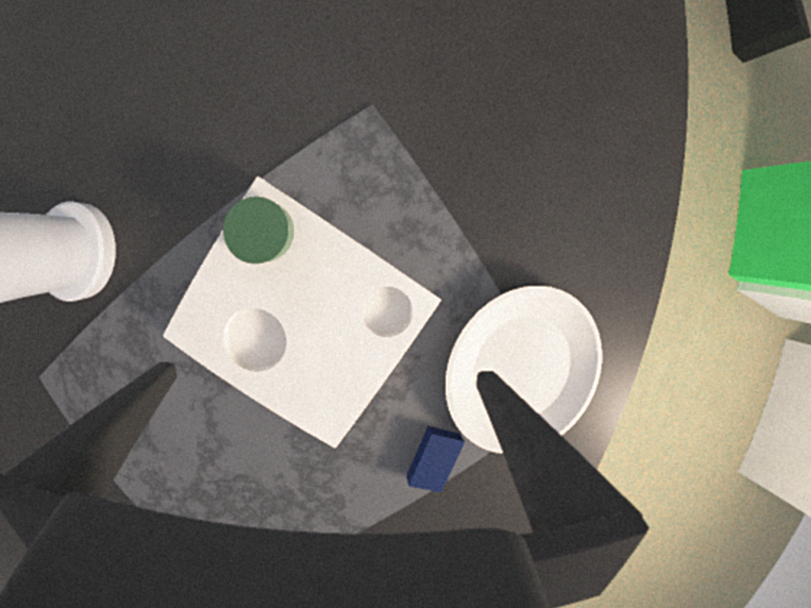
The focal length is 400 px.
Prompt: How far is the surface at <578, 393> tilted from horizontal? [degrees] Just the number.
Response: 31

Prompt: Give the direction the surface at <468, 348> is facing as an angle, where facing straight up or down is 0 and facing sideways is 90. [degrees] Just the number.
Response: 30

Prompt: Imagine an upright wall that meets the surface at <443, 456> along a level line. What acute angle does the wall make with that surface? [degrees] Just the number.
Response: 90

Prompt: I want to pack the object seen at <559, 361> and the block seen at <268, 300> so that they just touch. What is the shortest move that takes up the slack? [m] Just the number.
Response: 0.033

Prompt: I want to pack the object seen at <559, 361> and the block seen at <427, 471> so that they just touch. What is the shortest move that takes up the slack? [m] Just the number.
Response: 0.004

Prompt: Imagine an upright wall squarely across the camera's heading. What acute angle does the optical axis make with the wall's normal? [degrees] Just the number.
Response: 78

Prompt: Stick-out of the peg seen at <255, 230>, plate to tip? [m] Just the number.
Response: 0.030

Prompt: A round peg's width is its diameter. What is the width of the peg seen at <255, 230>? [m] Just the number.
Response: 0.045

